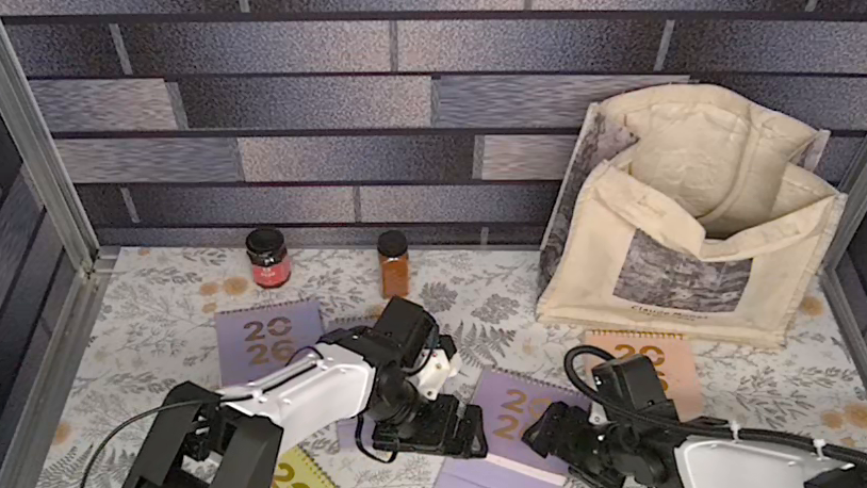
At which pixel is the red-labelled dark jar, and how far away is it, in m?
(268, 258), 1.130 m
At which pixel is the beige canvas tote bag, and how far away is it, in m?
(707, 211), 1.122 m
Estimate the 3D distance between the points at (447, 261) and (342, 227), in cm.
18.0
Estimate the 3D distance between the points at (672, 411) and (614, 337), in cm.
34.1
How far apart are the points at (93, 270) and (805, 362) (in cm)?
109.2
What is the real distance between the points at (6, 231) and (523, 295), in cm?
73.7
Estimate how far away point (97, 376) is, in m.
1.08
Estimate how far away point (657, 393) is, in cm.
78.5
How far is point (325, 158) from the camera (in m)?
1.15
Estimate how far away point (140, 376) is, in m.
1.08
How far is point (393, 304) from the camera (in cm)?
84.1
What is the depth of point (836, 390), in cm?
106.7
